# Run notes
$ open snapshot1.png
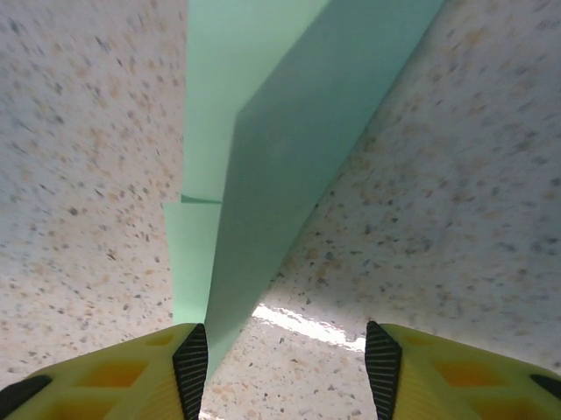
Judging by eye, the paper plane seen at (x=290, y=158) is 11.6 cm from the camera.
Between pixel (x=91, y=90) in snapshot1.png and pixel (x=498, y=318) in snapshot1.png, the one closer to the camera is pixel (x=498, y=318) in snapshot1.png.
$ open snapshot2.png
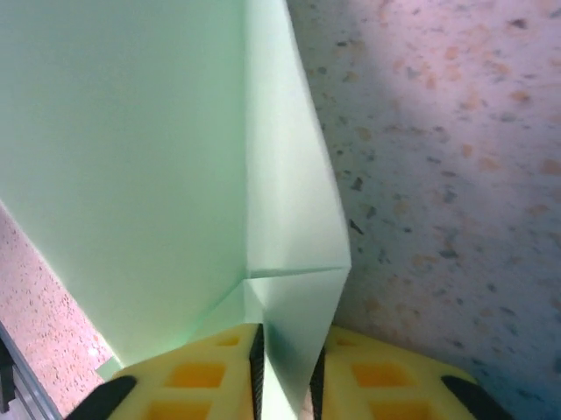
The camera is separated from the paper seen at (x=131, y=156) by 9.0 cm.
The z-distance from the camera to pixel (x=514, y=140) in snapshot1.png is 10.0 cm.
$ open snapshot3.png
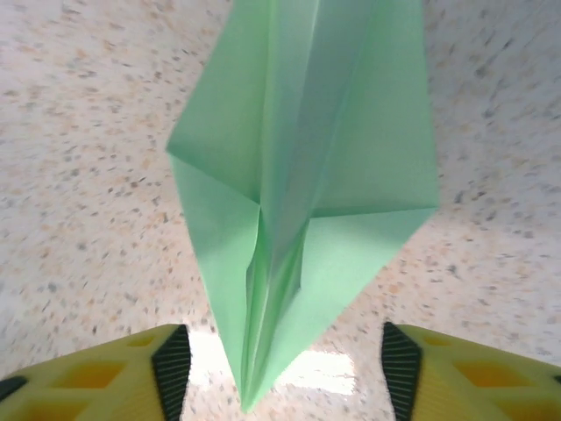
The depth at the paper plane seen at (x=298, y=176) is 14.3 cm.
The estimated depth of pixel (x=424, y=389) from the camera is 6.8 cm.
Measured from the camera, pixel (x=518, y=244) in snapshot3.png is 14.9 cm away.
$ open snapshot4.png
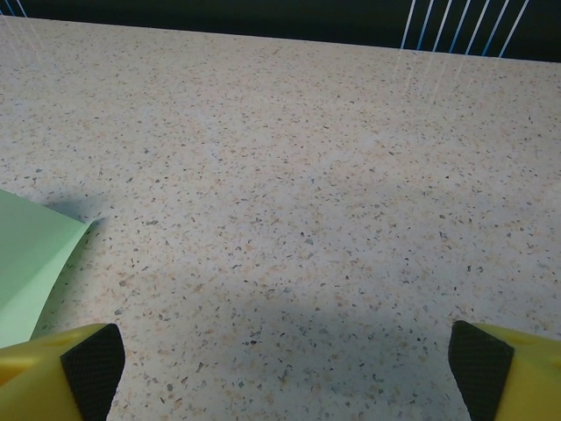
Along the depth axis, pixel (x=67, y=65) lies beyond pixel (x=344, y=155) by 9.2 cm.
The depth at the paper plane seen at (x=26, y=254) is 19.8 cm.
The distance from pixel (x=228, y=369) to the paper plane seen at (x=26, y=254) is 13.8 cm.
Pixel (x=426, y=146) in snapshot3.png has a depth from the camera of 14.4 cm.
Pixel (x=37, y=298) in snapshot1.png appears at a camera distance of 15.2 cm.
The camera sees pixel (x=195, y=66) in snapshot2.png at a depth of 8.8 cm.
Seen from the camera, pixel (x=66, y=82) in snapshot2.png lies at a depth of 8.3 cm.
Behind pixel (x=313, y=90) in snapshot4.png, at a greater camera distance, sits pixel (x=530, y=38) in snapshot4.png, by 5.2 cm.
